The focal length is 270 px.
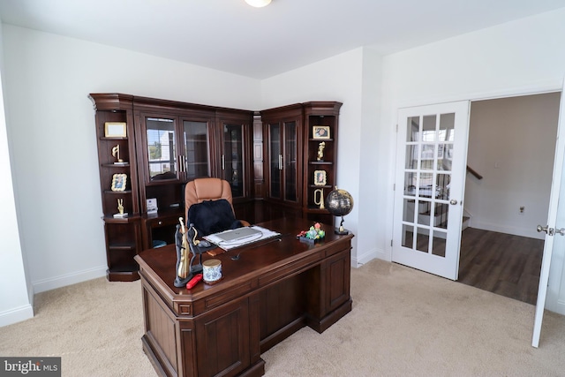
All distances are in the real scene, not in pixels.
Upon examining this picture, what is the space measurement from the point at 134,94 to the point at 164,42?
2.46 ft

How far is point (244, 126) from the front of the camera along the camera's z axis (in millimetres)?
3994

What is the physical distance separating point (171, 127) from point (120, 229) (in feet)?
4.47

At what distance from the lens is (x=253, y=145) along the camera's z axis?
4137 millimetres

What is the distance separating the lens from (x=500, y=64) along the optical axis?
2.67m

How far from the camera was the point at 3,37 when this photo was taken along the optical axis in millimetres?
2557

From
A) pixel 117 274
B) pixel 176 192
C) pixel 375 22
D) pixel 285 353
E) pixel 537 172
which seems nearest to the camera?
pixel 285 353

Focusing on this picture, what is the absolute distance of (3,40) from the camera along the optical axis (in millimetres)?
2568

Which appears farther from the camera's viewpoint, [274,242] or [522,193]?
[522,193]

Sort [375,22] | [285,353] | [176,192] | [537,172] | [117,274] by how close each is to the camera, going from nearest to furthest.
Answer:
[285,353] → [375,22] → [117,274] → [176,192] → [537,172]

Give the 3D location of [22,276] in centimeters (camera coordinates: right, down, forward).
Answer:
(-225, 76, 235)

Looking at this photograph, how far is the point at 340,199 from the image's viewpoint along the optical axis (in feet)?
7.49

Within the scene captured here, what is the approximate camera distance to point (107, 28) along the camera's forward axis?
8.70 ft

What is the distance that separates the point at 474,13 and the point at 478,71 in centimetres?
61

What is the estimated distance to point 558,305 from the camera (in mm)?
2492

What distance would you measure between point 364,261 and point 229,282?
252 centimetres

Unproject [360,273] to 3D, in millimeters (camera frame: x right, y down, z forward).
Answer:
(951, 1032, 3301)

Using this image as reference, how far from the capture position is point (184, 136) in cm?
343

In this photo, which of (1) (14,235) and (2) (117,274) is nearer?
(1) (14,235)

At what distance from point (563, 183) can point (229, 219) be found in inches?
111

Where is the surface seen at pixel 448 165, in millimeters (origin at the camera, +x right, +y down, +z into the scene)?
(1894, -263, 3102)

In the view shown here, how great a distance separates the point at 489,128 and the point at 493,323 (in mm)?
3897

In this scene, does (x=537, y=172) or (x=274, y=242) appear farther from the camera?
(x=537, y=172)
